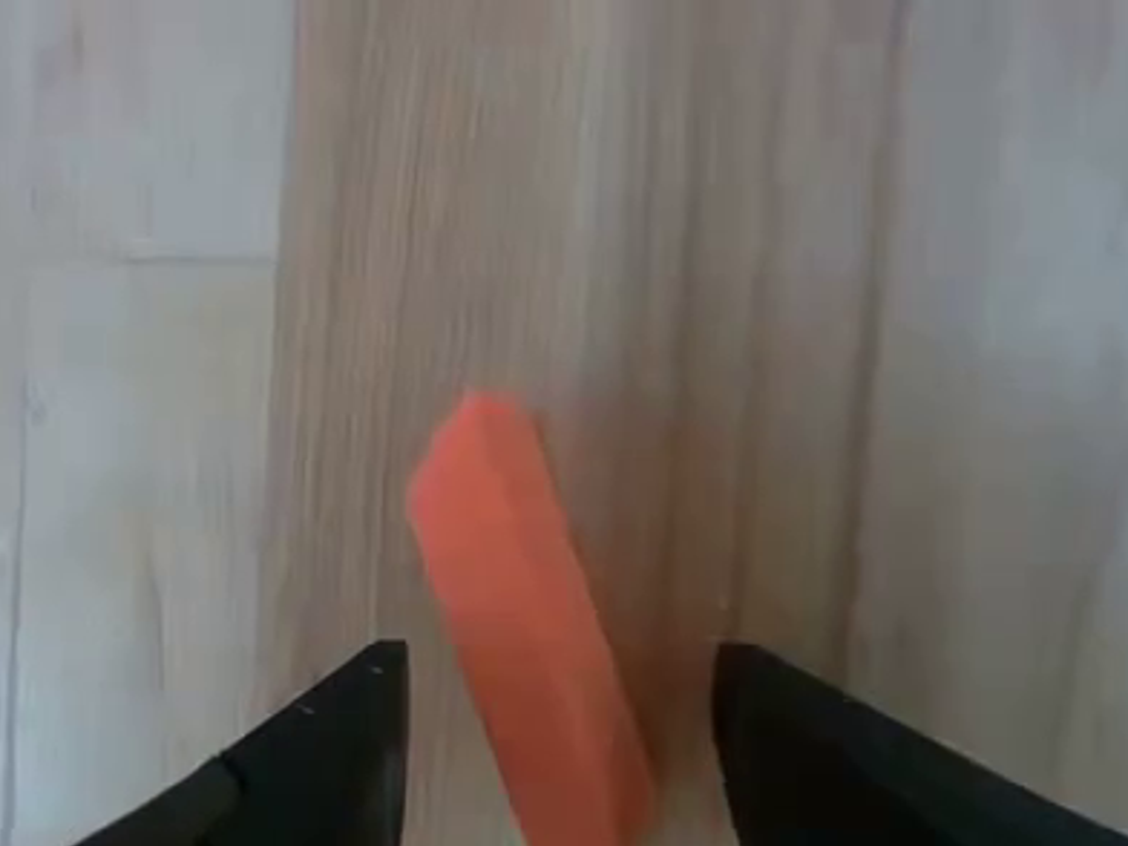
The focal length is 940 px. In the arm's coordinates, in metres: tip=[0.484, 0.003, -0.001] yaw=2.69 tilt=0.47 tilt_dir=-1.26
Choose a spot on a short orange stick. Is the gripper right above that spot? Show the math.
Short orange stick: pixel (533, 692)
Where the gripper would land: (566, 681)
Error right in the picture ≈ -0.003 m
Error up in the picture ≈ 0.000 m
Picture right, in the arm's axes = (cos(yaw), sin(yaw)) = (cos(2.69), sin(2.69)) = (-0.900, 0.436)
Picture up, in the arm's axes = (-sin(yaw), cos(yaw)) = (-0.436, -0.900)
Move = error right · picture right + error up · picture up = -0.003 · (-0.900, 0.436) + 0.000 · (-0.436, -0.900) = (0.003, -0.001) m
Goal = tip + move = (0.484, 0.003) + (0.003, -0.001) = (0.487, 0.002) m
Length of the move = √(0.003² + (-0.001)²) = 0.003 m
Lined up (within 0.02 m)? 0.003 < 0.02, so yes
